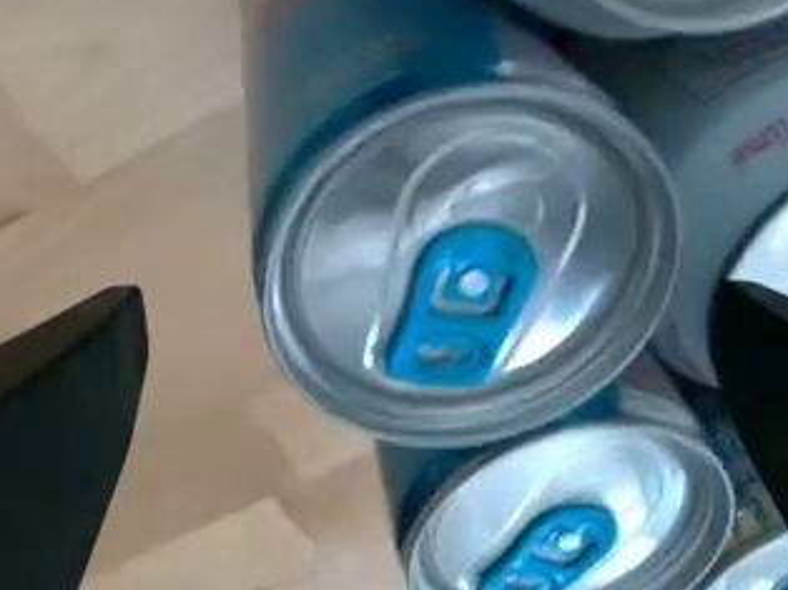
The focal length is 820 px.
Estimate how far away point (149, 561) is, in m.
0.31
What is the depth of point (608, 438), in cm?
12.4
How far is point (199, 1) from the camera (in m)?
0.21
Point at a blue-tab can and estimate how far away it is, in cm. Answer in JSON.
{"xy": [558, 523], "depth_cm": 12.7}
